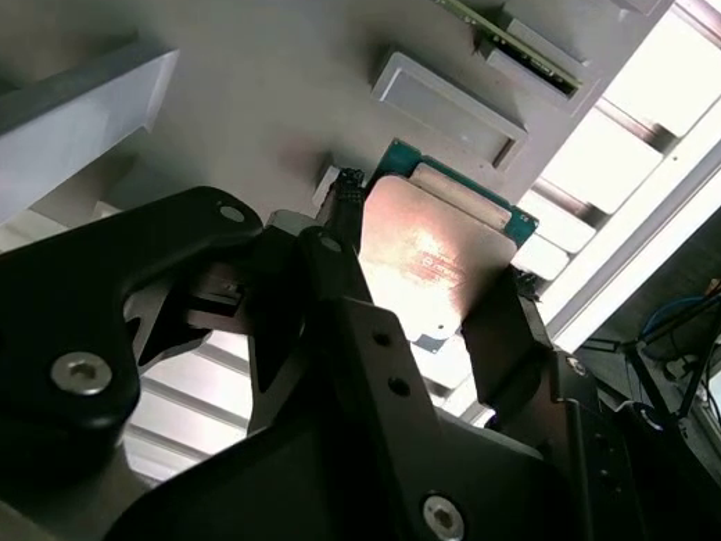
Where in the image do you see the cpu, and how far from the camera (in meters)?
(423, 251), 0.145 meters

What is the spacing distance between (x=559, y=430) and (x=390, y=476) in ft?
0.135

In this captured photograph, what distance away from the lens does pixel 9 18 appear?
0.204 metres

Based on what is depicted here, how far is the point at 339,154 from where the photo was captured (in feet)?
0.721

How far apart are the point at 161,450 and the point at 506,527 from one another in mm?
302

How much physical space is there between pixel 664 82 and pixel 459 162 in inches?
3.26

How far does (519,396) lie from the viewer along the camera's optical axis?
4.69 inches

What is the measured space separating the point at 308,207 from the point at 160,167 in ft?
0.203

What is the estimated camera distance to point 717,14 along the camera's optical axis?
7.53 inches

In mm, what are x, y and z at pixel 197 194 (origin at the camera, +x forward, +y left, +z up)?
(112, 32, 15)

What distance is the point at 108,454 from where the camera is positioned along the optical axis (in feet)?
0.223

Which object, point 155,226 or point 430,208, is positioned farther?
point 430,208

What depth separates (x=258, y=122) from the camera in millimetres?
216

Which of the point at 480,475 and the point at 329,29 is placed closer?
the point at 480,475

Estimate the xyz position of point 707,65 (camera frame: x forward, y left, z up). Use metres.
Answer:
(0.199, -0.129, 0.076)

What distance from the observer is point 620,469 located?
0.084m

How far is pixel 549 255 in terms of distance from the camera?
245 mm
